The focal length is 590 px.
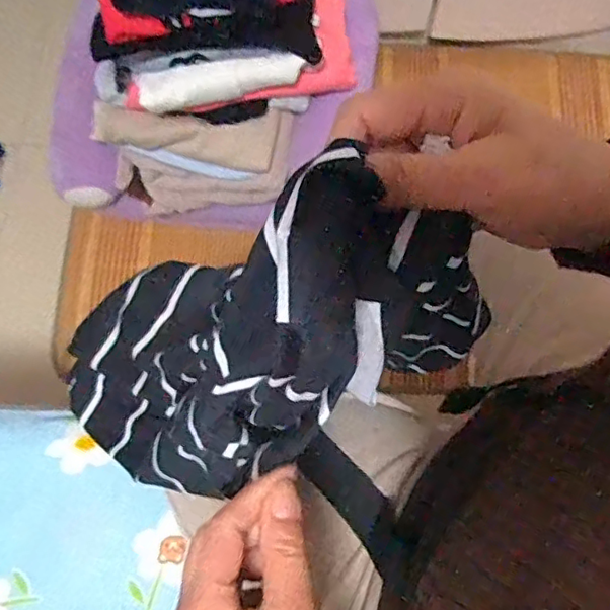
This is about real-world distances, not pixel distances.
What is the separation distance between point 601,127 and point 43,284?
1.294m

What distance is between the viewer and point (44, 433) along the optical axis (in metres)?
0.552

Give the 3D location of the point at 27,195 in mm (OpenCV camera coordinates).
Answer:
(-588, -233, 1260)

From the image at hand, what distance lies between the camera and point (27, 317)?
126.5cm

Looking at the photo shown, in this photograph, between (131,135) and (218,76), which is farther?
(131,135)

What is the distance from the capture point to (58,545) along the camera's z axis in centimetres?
51.4

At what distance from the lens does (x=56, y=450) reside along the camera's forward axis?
21.36 inches

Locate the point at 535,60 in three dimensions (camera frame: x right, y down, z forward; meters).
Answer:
(0.522, -0.554, 1.346)

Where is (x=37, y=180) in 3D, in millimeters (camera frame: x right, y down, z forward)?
(-570, -265, 1268)

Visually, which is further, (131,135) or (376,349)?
(131,135)

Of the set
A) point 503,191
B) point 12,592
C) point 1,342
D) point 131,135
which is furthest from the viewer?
point 1,342

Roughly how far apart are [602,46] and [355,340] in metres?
1.375

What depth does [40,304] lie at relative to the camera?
126.9cm

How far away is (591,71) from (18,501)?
54.94 inches

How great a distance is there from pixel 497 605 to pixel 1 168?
1257mm

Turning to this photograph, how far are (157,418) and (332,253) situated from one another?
0.295m

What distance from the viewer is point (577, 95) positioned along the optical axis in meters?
1.344

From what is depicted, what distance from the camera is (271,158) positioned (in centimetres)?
97.4

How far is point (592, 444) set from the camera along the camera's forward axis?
329 mm

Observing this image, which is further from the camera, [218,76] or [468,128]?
[218,76]

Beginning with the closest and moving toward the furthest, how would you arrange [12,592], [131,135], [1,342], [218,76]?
[12,592]
[218,76]
[131,135]
[1,342]

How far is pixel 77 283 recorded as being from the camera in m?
1.204

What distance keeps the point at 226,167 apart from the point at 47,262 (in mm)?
543
